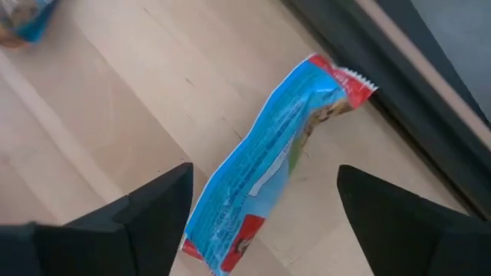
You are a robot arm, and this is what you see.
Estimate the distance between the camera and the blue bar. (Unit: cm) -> 12.0
